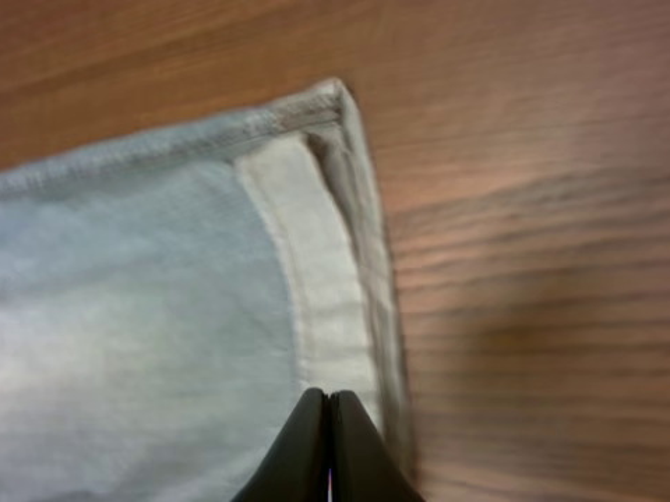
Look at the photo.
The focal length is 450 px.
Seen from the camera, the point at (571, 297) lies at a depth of 0.175 m.
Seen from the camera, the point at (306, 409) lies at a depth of 0.081 m.
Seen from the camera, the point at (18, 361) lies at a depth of 0.296 m.
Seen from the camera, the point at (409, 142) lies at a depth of 0.199 m.
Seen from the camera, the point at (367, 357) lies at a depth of 0.206 m.
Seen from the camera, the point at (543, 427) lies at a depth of 0.179 m.
